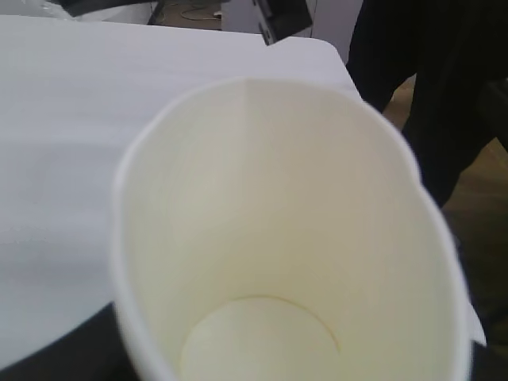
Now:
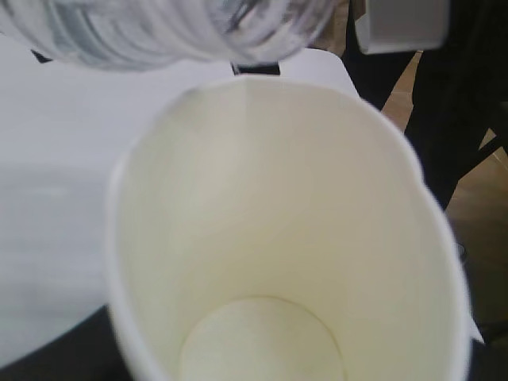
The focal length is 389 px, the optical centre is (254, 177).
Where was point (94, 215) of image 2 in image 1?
[101, 184]
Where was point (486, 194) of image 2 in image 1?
[482, 188]
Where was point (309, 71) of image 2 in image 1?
[305, 57]
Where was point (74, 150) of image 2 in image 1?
[80, 127]
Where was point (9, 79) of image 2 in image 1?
[15, 64]
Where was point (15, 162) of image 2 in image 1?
[24, 138]
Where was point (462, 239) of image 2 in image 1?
[458, 231]
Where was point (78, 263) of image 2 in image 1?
[87, 225]
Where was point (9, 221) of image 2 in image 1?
[20, 189]
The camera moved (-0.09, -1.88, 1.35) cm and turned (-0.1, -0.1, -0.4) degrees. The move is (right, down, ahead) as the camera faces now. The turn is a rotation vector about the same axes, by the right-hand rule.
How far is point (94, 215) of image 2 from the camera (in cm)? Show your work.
Match in image 1: (101, 184)
Lens distortion: small
With the camera's turn undone = (101, 184) rotated by (0.1, 0.1, 0.4) degrees = (102, 182)
Shift in y = 182 - 215 = -33 px
Pixels from centre = 182 - 177 = 5 px
Depth = (focal length * move down - pixels from centre * move ahead) / shift = (389 * (-1.88) - 5 * 1.35) / (-33) = (-731.32 - 6.75) / (-33) = -738.07 / (-33) = 22.4 cm
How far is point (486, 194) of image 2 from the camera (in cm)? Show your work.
Match in image 1: (482, 188)
Lens distortion: small
With the camera's turn undone = (482, 188) rotated by (0.1, 0.1, 0.4) degrees = (483, 189)
Shift in y = 189 - 194 = -5 px, too small to triangulate
Depth by eye ~ 134.8 cm
